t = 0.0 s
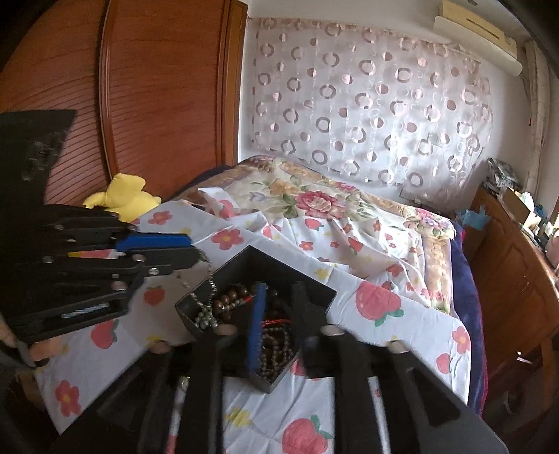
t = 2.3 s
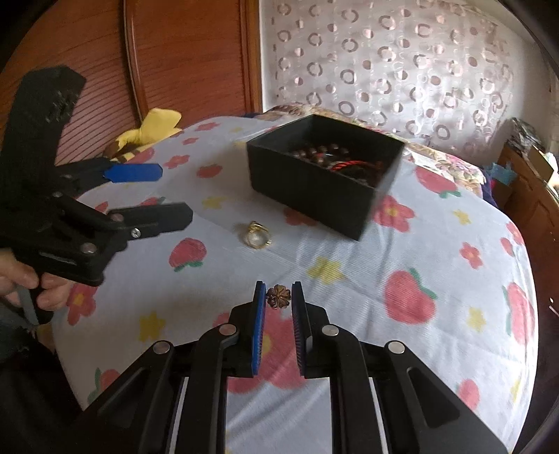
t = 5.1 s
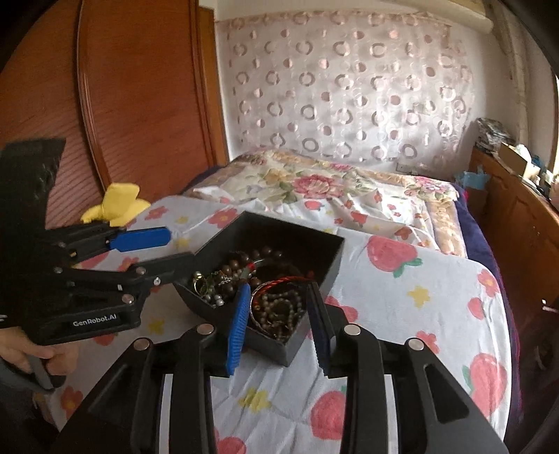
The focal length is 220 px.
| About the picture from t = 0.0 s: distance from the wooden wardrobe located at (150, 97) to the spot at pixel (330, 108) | 149.5 centimetres |
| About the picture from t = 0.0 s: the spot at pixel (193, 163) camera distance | 108.8 centimetres |
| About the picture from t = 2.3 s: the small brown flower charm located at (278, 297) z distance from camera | 12.4 centimetres |
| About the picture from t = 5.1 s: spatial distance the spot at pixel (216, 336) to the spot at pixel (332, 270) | 14.4 centimetres |
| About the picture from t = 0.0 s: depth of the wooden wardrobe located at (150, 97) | 65.8 centimetres |
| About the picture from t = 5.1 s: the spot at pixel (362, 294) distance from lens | 22.1 centimetres |
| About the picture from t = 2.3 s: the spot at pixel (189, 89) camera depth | 77.1 centimetres |
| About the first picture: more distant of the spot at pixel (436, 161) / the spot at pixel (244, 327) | The spot at pixel (436, 161) |
